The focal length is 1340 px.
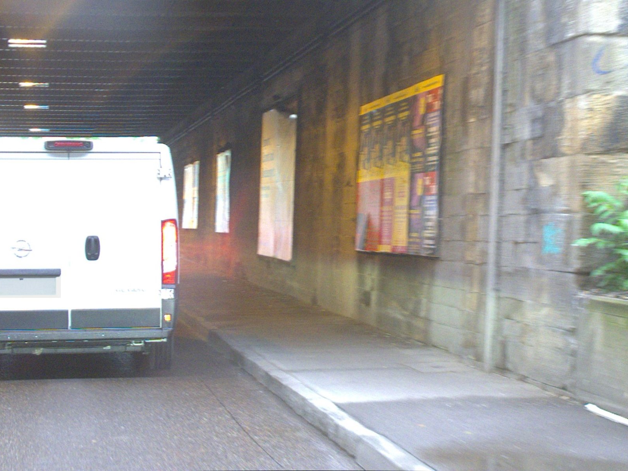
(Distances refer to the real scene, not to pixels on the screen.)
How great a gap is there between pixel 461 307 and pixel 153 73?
16412 millimetres

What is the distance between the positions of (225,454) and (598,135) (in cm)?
354

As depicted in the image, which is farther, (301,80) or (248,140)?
(248,140)

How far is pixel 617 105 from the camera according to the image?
9.84 m

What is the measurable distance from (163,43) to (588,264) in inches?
587

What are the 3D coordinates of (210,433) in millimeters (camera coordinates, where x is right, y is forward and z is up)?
(-761, 9848, -1445)

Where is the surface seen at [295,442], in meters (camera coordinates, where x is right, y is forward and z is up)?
(-0.13, 9.40, -1.44)

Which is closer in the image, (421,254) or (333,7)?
(421,254)

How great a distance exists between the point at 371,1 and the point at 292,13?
3847mm

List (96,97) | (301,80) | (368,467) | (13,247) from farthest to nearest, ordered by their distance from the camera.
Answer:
(96,97)
(301,80)
(13,247)
(368,467)

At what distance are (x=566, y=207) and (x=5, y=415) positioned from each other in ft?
15.8

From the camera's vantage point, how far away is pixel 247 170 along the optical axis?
28.5 meters

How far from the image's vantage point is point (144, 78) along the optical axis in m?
29.5

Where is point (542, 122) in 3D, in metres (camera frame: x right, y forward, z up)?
(1.83, 10.77, 0.90)

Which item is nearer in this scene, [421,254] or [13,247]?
[13,247]

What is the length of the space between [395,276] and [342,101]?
4.16 metres

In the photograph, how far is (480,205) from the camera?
490 inches

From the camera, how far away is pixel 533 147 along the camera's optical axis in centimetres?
1105

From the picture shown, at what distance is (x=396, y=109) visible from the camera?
1562cm

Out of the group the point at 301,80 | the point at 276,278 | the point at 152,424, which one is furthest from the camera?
the point at 276,278

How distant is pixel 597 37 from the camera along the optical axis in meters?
9.79

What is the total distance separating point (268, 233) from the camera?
25251 millimetres

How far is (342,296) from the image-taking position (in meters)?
18.3
